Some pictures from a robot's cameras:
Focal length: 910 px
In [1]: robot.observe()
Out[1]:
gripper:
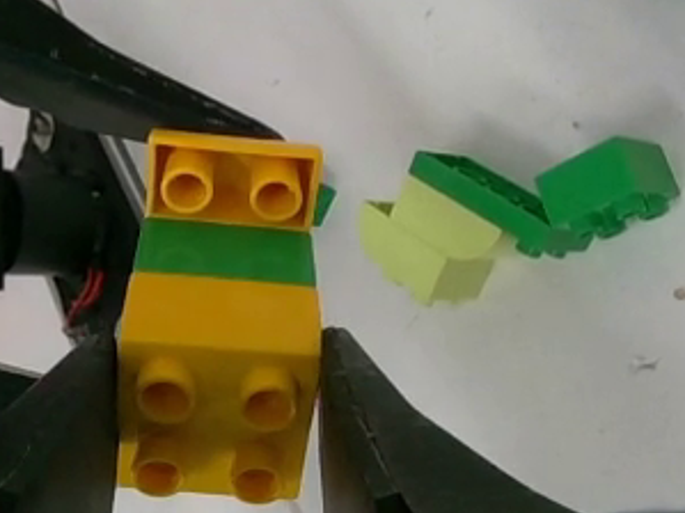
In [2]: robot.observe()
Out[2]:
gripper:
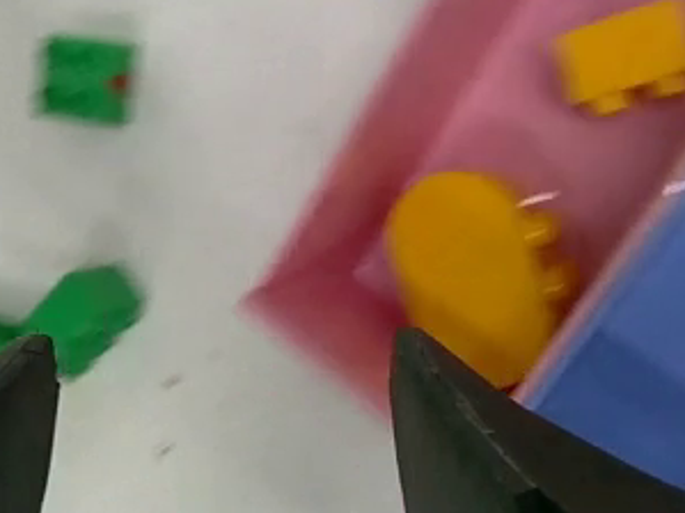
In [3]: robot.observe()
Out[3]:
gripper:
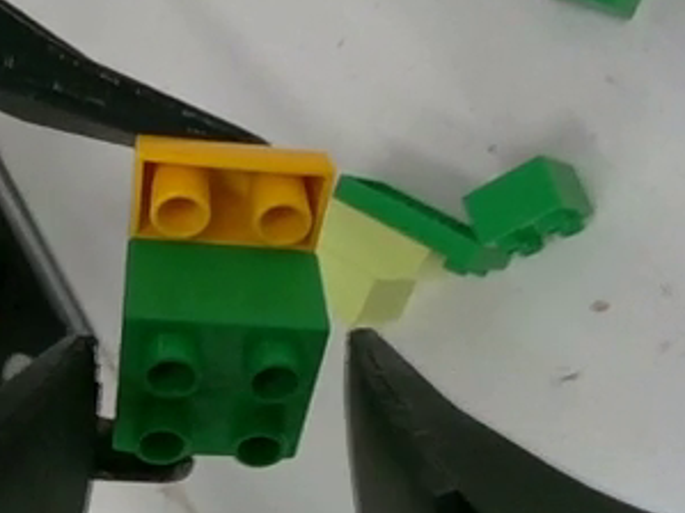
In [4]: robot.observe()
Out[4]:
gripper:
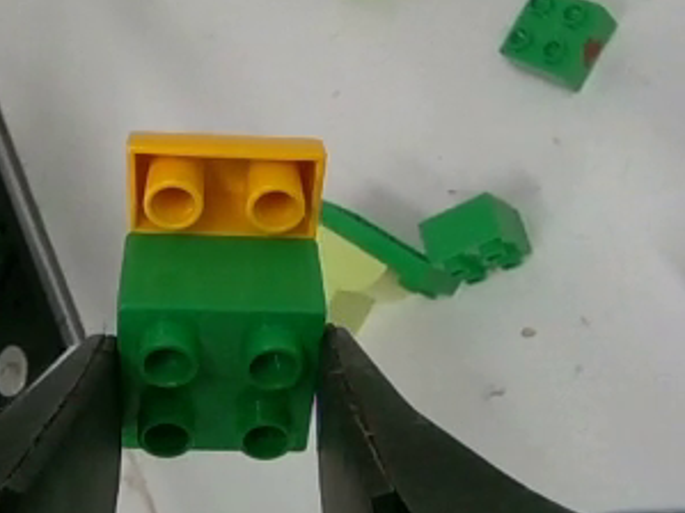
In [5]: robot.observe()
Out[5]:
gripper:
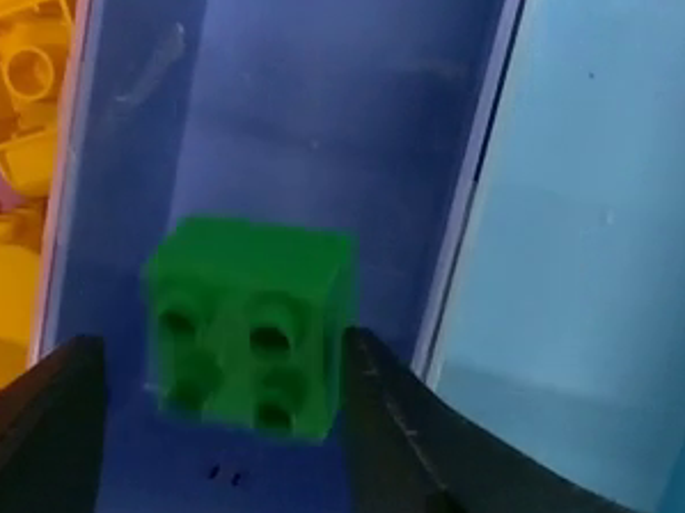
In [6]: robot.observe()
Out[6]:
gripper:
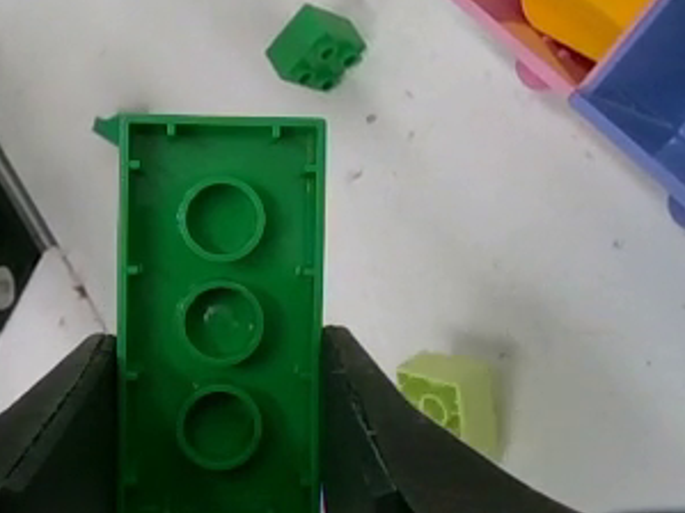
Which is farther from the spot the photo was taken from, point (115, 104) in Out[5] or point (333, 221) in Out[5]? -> Farther: point (333, 221) in Out[5]
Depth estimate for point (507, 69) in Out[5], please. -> I'd estimate 15.3cm.
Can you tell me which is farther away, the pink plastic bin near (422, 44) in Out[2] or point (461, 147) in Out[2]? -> Point (461, 147) in Out[2] is farther.
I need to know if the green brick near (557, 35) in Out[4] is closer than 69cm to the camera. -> yes
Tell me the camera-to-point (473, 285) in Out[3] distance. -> The depth is 34.8cm.
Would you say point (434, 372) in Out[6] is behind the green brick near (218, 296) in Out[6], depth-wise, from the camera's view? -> yes
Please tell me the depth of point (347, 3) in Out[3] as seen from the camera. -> About 38.6cm from the camera.
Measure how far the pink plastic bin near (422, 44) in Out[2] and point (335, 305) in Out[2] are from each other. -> Best guess: 8.2cm.
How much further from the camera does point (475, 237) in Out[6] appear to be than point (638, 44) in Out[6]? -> I'd say 11.1cm.
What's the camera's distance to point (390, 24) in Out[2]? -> That's 30.0cm.
